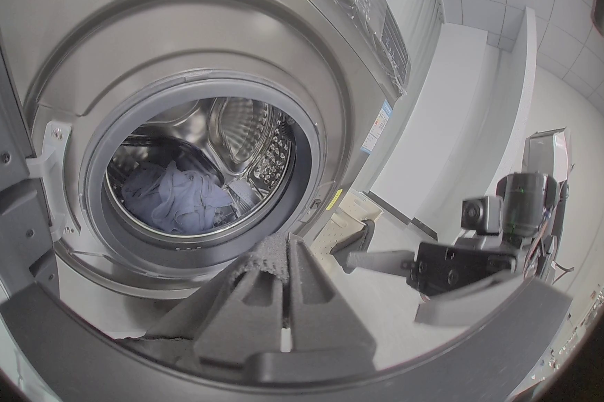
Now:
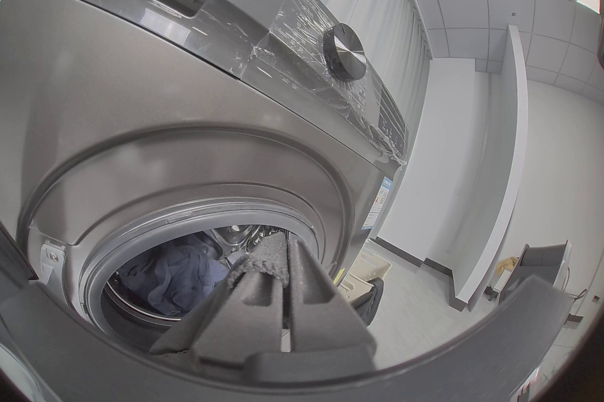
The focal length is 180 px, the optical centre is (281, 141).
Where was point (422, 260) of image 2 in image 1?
[410, 219]
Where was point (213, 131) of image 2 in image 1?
[234, 0]
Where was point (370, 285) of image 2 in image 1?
[362, 224]
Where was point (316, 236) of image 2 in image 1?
[319, 138]
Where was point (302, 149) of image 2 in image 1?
[311, 37]
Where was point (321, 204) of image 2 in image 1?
[325, 104]
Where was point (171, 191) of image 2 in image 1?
[189, 53]
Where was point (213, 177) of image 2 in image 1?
[229, 45]
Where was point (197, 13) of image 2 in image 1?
out of view
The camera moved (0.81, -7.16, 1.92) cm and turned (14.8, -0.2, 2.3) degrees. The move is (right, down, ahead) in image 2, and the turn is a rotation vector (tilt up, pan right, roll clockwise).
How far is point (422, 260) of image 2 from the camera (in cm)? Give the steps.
In image 1: (410, 219)
Lens distortion: too large to triangulate
Estimated depth ≈ 150.7 cm
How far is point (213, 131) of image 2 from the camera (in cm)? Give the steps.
In image 1: (234, 0)
Lens distortion: too large to triangulate
Estimated depth ≈ 12.7 cm
